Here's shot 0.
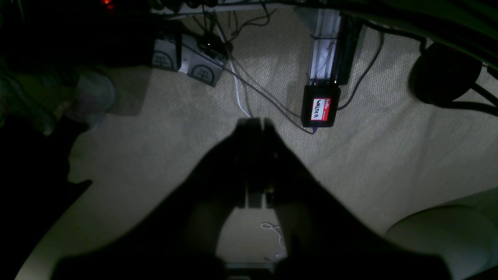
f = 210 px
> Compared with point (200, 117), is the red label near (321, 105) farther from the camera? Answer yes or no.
No.
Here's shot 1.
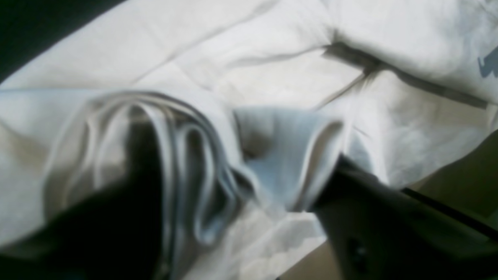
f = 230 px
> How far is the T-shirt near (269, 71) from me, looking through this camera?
Approximately 13.3 centimeters.
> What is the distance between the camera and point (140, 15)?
Approximately 10.6 centimeters.
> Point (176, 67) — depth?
Approximately 11.3 centimeters.
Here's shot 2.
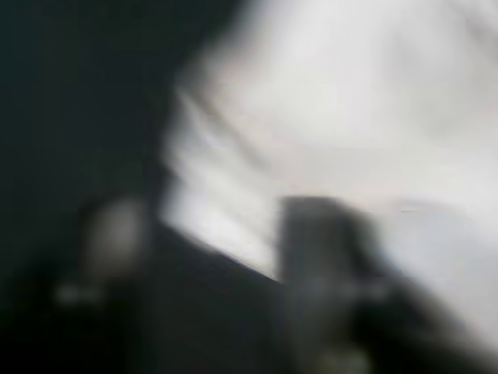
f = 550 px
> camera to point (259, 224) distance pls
Approximately 21.3 centimeters.
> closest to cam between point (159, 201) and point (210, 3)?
Point (210, 3).
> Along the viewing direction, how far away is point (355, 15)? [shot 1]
Approximately 12.0 centimeters.
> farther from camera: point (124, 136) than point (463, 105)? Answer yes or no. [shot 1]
No.
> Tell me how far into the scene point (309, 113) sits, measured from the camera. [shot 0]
Approximately 65.8 centimeters.
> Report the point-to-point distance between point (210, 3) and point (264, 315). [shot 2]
Approximately 12.1 centimeters.
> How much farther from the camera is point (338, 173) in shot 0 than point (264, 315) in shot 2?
69.9 centimeters.
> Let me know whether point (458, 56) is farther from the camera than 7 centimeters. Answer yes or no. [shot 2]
Yes.
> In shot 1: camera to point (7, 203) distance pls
Approximately 9.9 centimeters.
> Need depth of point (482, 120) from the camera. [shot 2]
Approximately 16.8 centimeters.
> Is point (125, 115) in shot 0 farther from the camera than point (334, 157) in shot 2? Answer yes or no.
Yes.
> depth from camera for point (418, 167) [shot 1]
Approximately 17.9 centimeters.
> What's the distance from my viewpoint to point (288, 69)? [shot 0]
Approximately 66.2 centimeters.
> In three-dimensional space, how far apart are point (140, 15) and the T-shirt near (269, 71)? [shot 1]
Approximately 7.1 centimeters.
